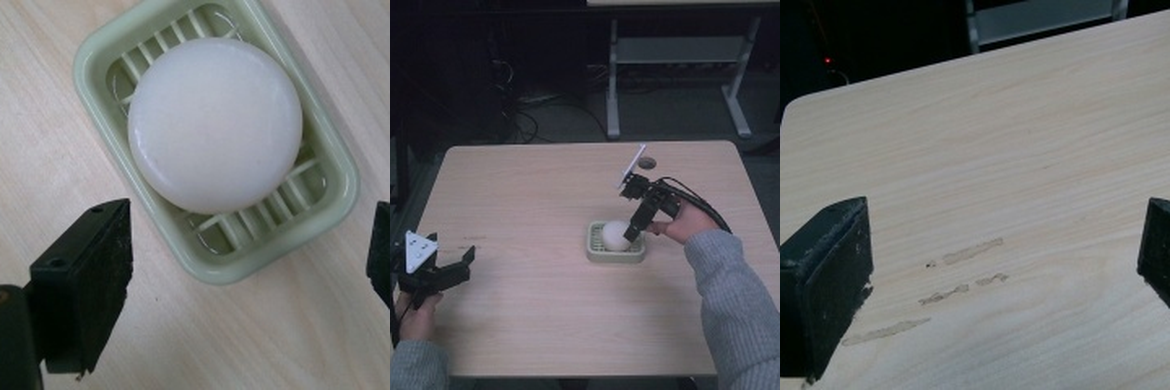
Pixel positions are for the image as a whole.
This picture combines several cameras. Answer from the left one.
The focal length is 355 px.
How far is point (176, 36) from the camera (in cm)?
16.3
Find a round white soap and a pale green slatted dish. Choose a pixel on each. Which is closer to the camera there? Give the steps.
Round white soap: pixel (215, 122), depth ≈ 12.7 cm
Pale green slatted dish: pixel (332, 208), depth ≈ 14.7 cm
Comparison: 12.7 < 14.7
Answer: round white soap
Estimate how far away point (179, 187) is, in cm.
13.1
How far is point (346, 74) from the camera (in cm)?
17.4
